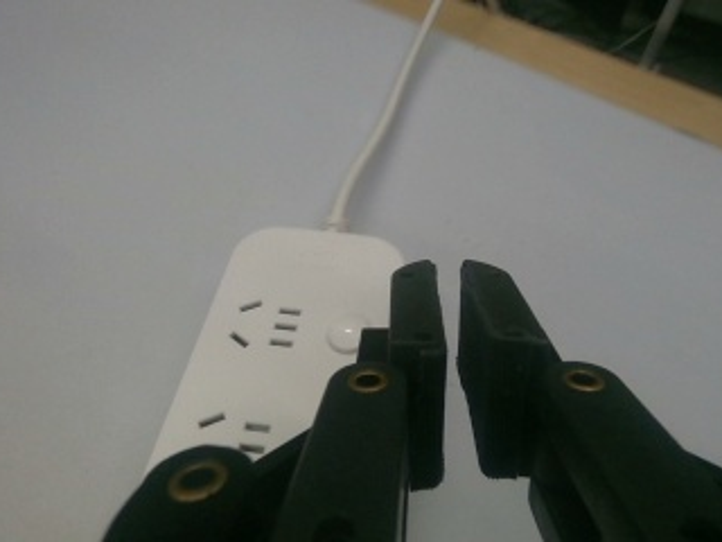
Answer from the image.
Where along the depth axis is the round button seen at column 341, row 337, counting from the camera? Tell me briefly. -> From the lens, the round button seen at column 341, row 337 is about 17.4 cm away.
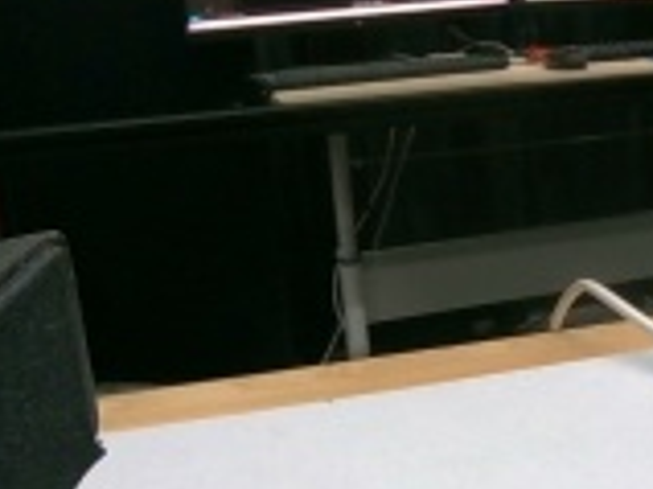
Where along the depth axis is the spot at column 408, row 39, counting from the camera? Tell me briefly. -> From the lens, the spot at column 408, row 39 is about 202.2 cm away.
